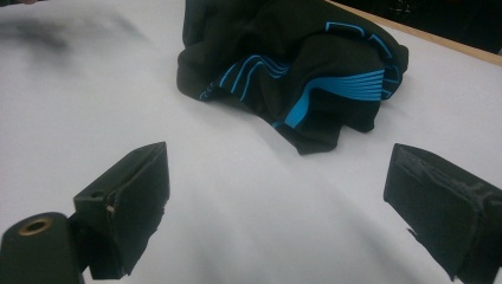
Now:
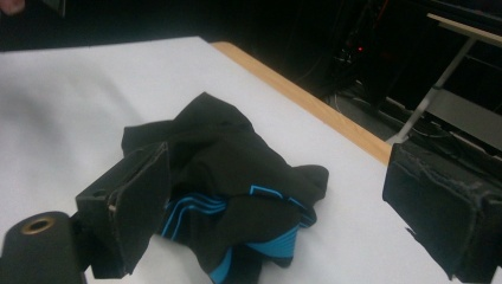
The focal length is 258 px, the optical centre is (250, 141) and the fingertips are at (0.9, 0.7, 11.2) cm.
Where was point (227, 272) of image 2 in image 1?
[305, 115]
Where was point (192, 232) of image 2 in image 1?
[263, 91]
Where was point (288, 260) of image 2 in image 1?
[371, 120]
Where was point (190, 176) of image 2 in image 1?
[256, 29]
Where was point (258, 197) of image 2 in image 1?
[335, 34]
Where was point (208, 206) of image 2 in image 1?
[276, 72]
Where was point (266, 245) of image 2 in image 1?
[347, 81]
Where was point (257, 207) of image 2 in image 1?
[334, 42]
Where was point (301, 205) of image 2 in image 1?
[385, 48]
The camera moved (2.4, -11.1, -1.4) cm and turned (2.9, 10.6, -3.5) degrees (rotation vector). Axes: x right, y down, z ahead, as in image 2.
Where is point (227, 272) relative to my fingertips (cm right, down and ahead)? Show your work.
Same point in image 1: (305, 115)
Lens distortion: small
Without the rotation = (305, 115) rotated by (-2.9, -10.6, 3.5) degrees = (257, 130)
Shift in y = 130 - 272 = -142 px
Pixels from centre = 130 - 141 = -11 px
Depth = (focal length * move down - pixels from centre * move ahead) / shift = (258 * (-11.1) - (-11) * (-1.4)) / (-142) = (-2863.8 - 15.4) / (-142) = -2879.2 / (-142) = 20.3 cm
Right of the camera = (x - centre x) * depth / focal length = (227 - 250) * 20.3 / 258 = -1.8 cm
Down from the camera = (y - centre y) * depth / focal length = (272 - 141) * 20.3 / 258 = 10.3 cm
From the fingertips = (right, down, depth) - fingertips = (-1.8, 10.3, 20.3) - (0.9, 0.7, 11.2) = (-2.7, 9.6, 9.1) cm
Is that point where the fingertips would close? no
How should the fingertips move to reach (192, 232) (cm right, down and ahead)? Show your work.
Same point in image 1: (263, 91)
Lens distortion: small
Without the rotation = (263, 91) rotated by (-2.9, -10.6, 3.5) degrees = (218, 104)
Shift in y = 104 - 232 = -128 px
Pixels from centre = 104 - 141 = -37 px
Depth = (focal length * move down - pixels from centre * move ahead) / shift = (258 * (-11.1) - (-37) * (-1.4)) / (-128) = (-2863.8 - 51.8) / (-128) = -2915.6 / (-128) = 22.8 cm
Right of the camera = (x - centre x) * depth / focal length = (192 - 250) * 22.8 / 258 = -5.1 cm
Down from the camera = (y - centre y) * depth / focal length = (232 - 141) * 22.8 / 258 = 8.0 cm
From the fingertips = (right, down, depth) - fingertips = (-5.1, 8.0, 22.8) - (0.9, 0.7, 11.2) = (-6.0, 7.3, 11.6) cm
Is that point where the fingertips would close? no
